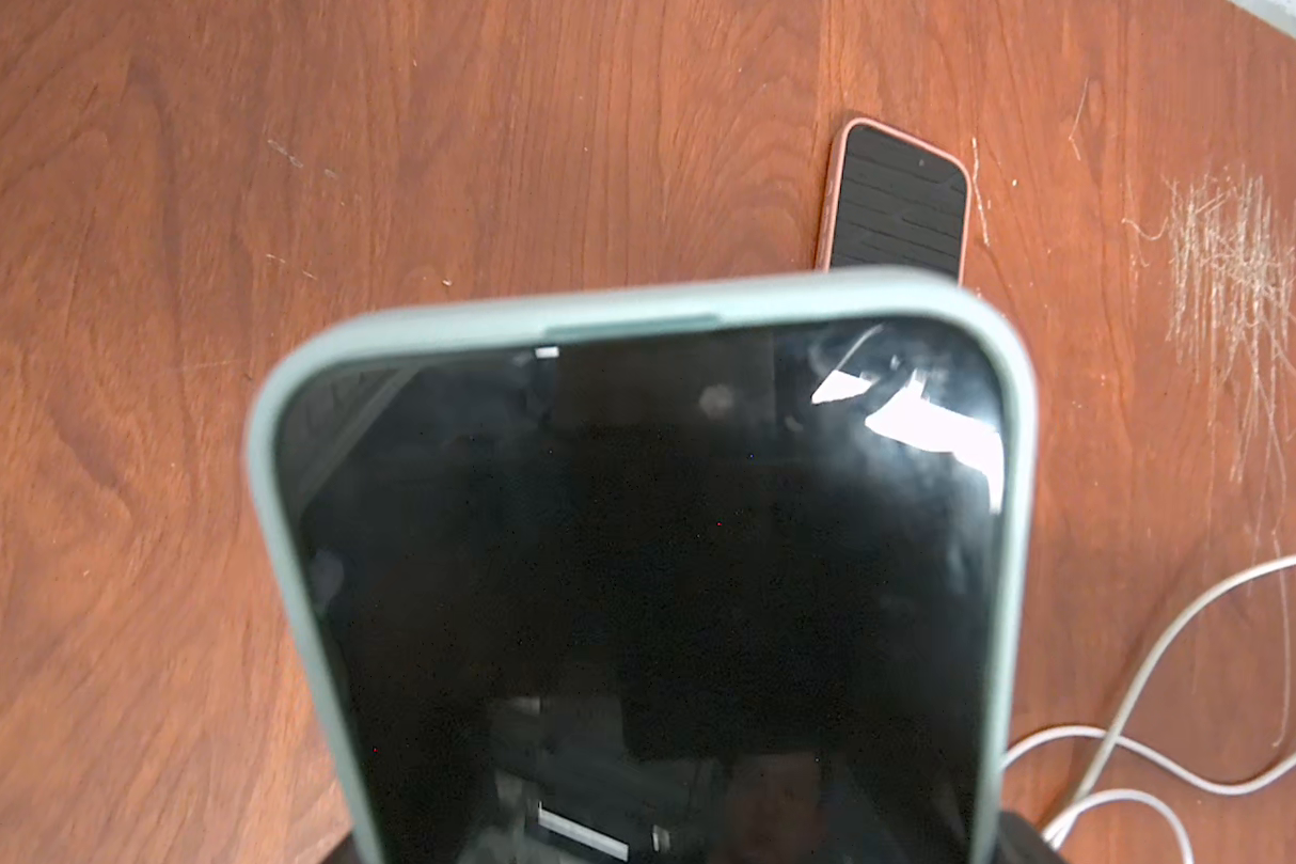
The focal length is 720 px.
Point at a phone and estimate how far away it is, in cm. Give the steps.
Pixel: (784, 425)
Endpoints: (304, 662), (1012, 662)
Size in the image = 1012 - 304 = 708 px
Real size ≈ 7.4 cm
Depth = focal length · real size / size in the image = 720 · 7.4 / 708 = 7.5 cm
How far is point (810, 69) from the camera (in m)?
0.329
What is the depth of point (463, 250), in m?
0.266
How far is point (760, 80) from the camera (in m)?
0.319
